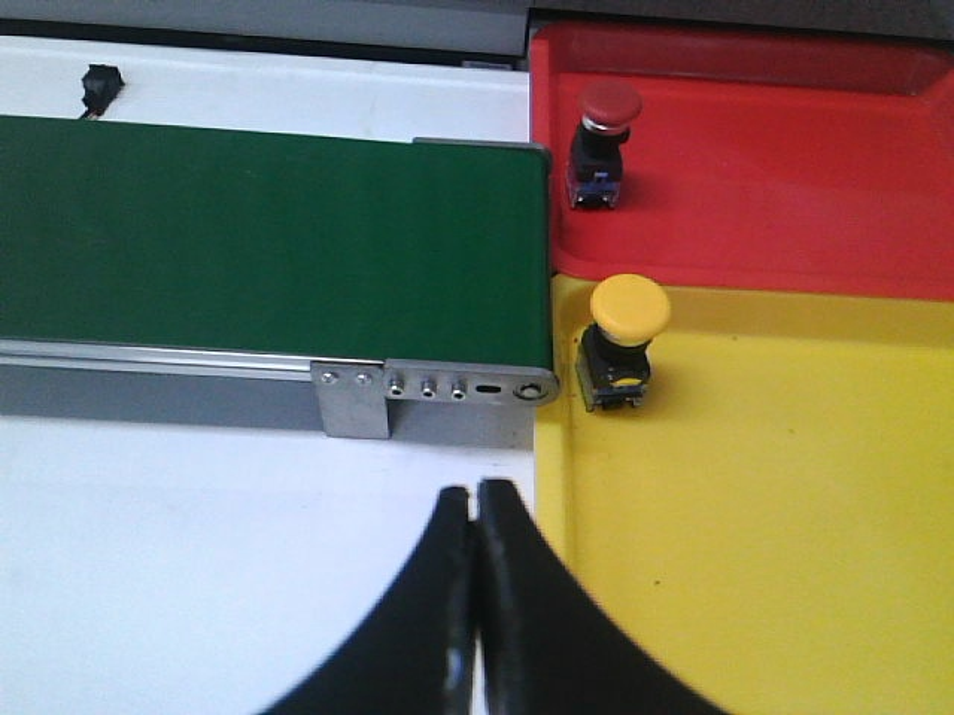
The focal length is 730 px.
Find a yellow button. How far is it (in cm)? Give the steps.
Location: (631, 309)
Edges: (610, 277), (650, 337)
Span in pixels = √((650 - 610)² + (337 - 277)²) = 72 px
True span ≈ 3.6 cm
Depth = focal length · true span / span in pixels = 730 · 3.6 / 72 = 36.5 cm
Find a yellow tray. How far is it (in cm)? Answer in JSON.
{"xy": [756, 520], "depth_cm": 36.3}
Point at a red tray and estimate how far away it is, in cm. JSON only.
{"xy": [790, 157], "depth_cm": 52.3}
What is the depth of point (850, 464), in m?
0.38
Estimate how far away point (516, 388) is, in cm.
33.7
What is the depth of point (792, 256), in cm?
46.6
